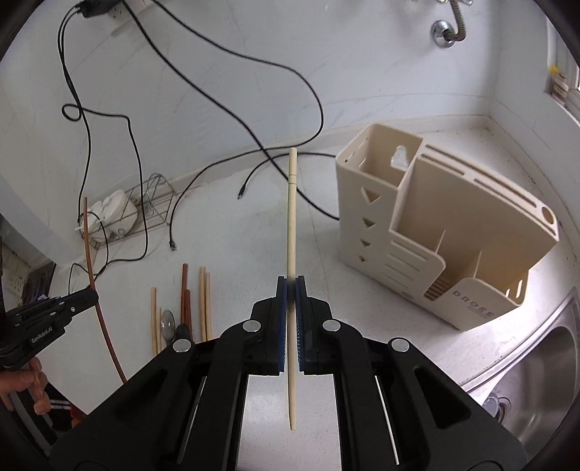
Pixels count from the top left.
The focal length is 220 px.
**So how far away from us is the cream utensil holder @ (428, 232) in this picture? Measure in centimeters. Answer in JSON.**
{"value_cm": 19.6}

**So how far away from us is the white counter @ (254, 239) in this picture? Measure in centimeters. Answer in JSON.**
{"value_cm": 35.6}

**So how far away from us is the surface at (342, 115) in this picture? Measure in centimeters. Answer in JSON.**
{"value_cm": 39.4}

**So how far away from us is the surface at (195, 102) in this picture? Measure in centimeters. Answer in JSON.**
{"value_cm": 32.9}

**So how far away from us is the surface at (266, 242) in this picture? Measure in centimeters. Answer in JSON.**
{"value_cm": 34.7}

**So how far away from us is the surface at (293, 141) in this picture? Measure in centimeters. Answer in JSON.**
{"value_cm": 43.3}

